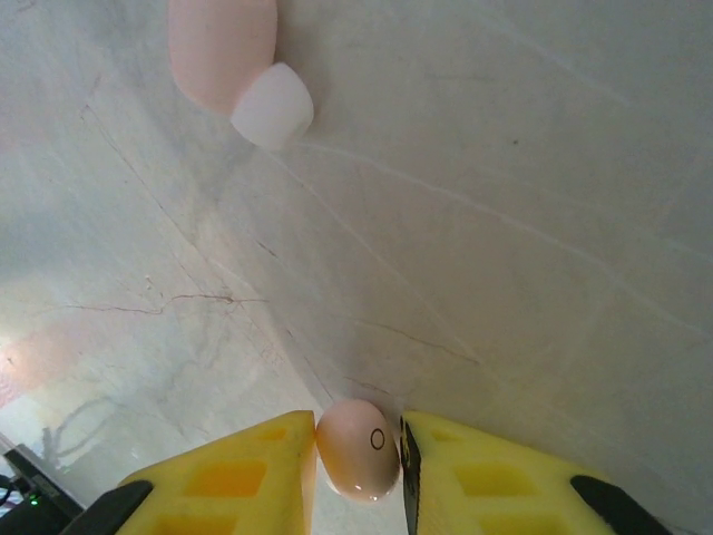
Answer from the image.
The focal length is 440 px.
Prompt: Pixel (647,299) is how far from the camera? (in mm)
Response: ~55 millimeters

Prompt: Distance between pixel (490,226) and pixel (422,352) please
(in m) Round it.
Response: ~0.03 meters

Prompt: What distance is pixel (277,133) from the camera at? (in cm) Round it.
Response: ~7 centimeters

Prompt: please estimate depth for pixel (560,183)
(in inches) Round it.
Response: ~2 inches

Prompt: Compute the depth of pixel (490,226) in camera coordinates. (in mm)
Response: ~63 millimeters

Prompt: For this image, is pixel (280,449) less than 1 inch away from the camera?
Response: no

